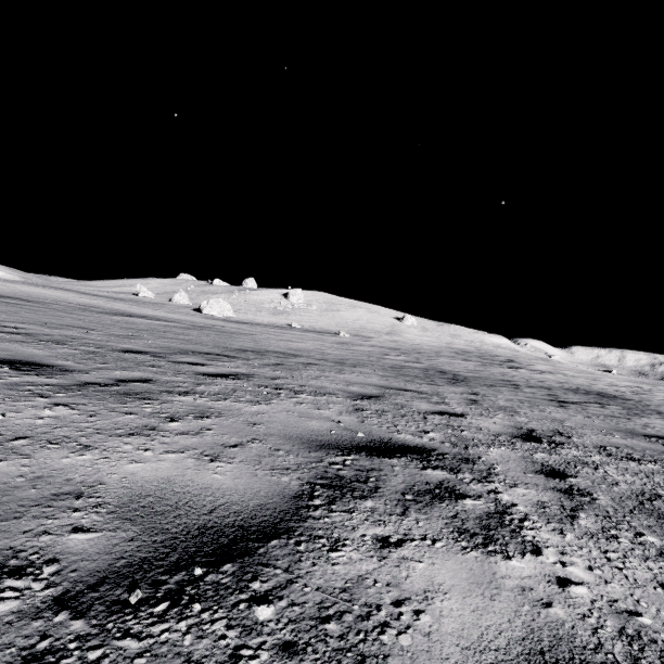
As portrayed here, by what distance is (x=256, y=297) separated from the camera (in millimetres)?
68891

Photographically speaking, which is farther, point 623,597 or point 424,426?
point 424,426

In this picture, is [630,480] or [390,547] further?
[630,480]

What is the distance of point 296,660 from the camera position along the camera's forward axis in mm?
871

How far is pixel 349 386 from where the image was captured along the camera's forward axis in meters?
6.00

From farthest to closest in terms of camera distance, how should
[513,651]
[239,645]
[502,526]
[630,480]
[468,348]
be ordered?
1. [468,348]
2. [630,480]
3. [502,526]
4. [513,651]
5. [239,645]

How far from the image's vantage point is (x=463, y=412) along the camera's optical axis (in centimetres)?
513

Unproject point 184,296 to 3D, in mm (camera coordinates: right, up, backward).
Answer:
(-22256, 5196, -52542)

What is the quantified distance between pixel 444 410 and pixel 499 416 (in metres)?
1.01

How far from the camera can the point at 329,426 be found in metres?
3.16

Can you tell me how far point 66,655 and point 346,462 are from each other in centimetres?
168

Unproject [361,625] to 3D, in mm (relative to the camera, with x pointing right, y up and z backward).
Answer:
(87, -861, -1008)

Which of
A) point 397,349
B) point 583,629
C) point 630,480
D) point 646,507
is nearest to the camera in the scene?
point 583,629

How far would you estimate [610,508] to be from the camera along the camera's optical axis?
2220 mm

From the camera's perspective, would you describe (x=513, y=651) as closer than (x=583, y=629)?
Yes

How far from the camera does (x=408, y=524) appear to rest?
163 cm

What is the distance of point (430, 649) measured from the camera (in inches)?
37.9

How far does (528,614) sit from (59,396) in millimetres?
3323

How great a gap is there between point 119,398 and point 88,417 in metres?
0.60

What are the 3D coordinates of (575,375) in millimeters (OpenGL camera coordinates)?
(20916, -3854, -29844)

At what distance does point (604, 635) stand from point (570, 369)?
5300cm

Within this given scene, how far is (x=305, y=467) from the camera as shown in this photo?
213cm

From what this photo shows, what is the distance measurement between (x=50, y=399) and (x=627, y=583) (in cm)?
365
